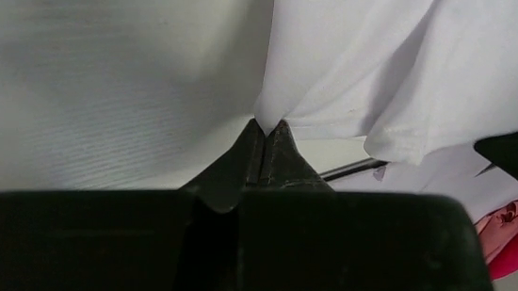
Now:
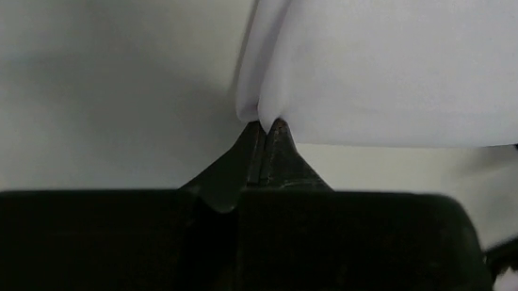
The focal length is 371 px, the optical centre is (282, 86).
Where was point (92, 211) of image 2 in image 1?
on the gripper
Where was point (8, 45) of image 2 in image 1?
out of view
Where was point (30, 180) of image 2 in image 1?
out of view
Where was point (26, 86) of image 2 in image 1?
out of view
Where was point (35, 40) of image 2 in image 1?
out of view
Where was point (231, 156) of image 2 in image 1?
on the gripper
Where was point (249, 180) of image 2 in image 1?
on the gripper
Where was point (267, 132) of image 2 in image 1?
on the gripper
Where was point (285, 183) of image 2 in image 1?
on the gripper
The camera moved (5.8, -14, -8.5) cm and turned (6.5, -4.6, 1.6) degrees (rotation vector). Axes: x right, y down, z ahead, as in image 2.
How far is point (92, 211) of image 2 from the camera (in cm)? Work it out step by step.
Match in image 1: it moves with the camera, so can't triangulate
Estimated depth ≈ 3.4 cm
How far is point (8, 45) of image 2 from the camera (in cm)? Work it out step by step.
Match in image 1: out of view, so can't triangulate
Estimated depth ≈ 10.0 cm
